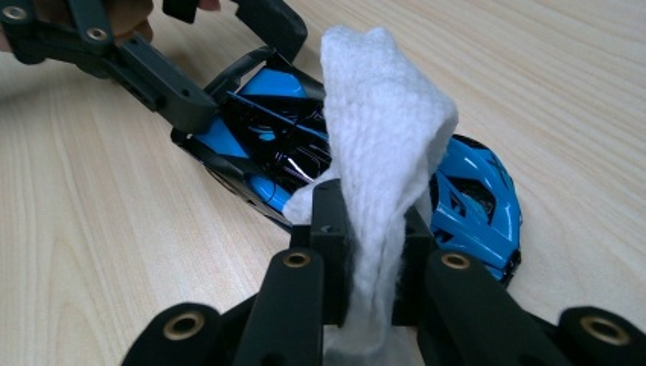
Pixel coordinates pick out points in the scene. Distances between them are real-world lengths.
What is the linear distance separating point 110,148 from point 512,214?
0.214 m

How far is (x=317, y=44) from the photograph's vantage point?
20.9 cm

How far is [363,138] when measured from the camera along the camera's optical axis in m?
0.089

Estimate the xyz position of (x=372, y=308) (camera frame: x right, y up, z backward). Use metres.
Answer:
(0.012, -0.029, -0.077)

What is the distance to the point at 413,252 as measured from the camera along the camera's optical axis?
0.075m

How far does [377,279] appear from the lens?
0.076 metres

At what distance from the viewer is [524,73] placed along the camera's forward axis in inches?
6.40

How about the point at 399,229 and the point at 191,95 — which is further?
the point at 191,95

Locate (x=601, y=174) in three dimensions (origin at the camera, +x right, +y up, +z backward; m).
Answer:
(0.110, 0.004, -0.129)

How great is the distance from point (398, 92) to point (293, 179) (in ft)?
0.186

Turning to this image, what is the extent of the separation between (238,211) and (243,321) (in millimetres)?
97

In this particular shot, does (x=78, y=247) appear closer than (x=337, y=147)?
No

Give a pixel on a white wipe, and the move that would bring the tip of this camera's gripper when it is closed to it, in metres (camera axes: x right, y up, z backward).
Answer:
(381,130), offset (0.007, 0.022, 0.026)

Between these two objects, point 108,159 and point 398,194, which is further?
point 108,159

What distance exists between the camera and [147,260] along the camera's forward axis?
0.498ft

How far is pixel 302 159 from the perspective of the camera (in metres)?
0.134

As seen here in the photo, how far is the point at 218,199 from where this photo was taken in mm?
163

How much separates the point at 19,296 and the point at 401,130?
0.621ft
